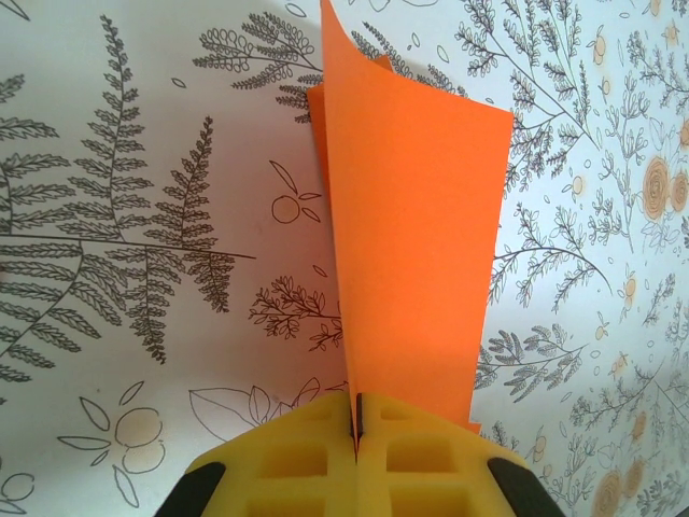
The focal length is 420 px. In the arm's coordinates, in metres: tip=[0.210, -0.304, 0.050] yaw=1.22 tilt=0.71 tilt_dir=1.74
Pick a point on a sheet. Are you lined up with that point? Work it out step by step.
Sheet: at (415, 236)
Where the gripper would land if lowered vertically: (280, 365)
Gap right in the image ≈ 0.048 m
Gap up in the image ≈ 0.036 m
Image right, in the arm's axes = (cos(yaw), sin(yaw)) = (cos(1.22), sin(1.22)) = (0.344, 0.939)
Image up, in the arm's axes = (-sin(yaw), cos(yaw)) = (-0.939, 0.344)
Move = gap right × image right + gap up × image up = 0.048 × (0.344, 0.939) + 0.036 × (-0.939, 0.344) = (-0.017, 0.057) m
Goal = tip + move = (0.210, -0.304) + (-0.017, 0.057) = (0.193, -0.247) m
Distance to move = √((-0.017)² + 0.057²) = 0.059 m
Lined up (within 0.02 m)? 0.059 ≥ 0.02, so no
